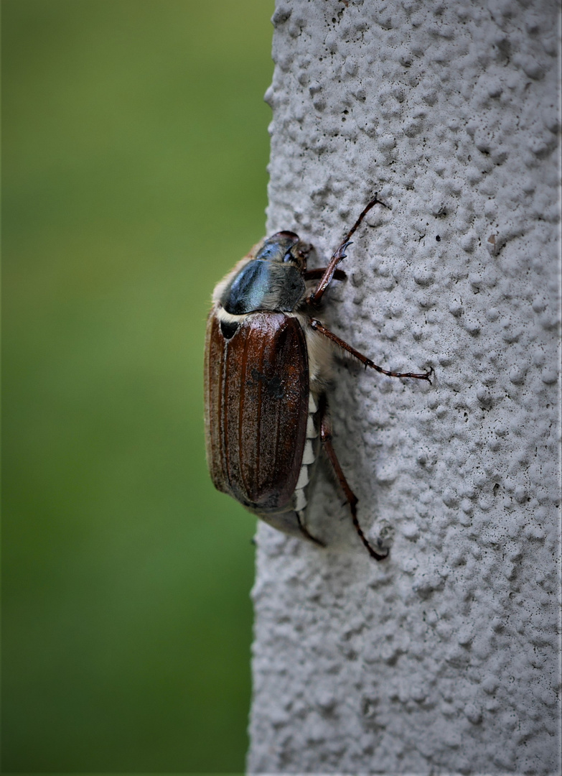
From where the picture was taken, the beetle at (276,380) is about 74 millimeters away.
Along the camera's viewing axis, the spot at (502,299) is 64 millimeters out.
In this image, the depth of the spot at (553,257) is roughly 61 millimeters.
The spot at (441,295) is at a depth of 67 millimeters.
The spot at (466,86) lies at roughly 63 millimeters from the camera.
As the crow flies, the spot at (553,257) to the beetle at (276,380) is 25 millimeters.
